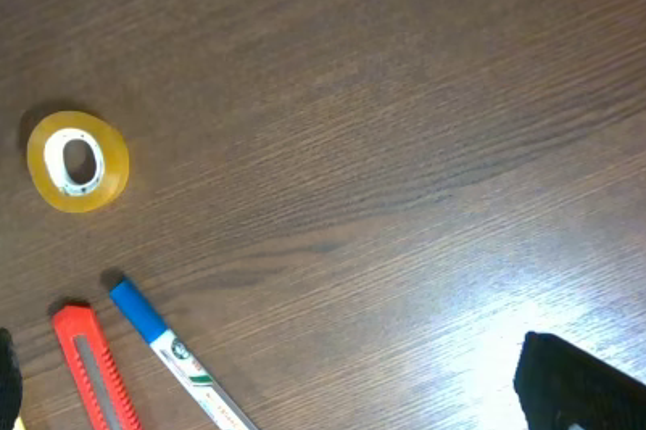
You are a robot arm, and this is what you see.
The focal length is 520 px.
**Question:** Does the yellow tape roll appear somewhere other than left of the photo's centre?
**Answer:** no

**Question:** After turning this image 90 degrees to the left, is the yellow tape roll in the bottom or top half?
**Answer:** bottom

